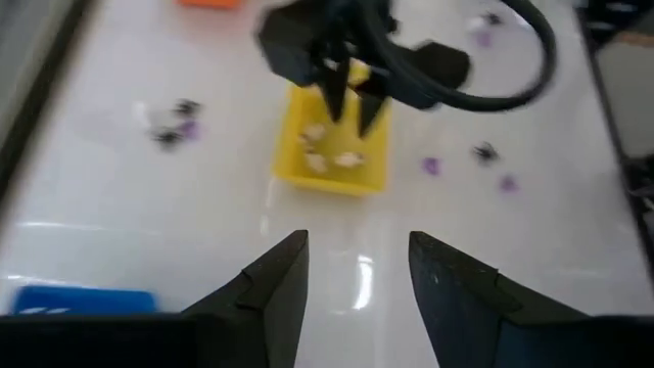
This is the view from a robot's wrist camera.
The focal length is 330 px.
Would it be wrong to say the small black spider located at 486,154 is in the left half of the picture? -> yes
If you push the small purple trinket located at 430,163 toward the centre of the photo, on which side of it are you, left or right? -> right
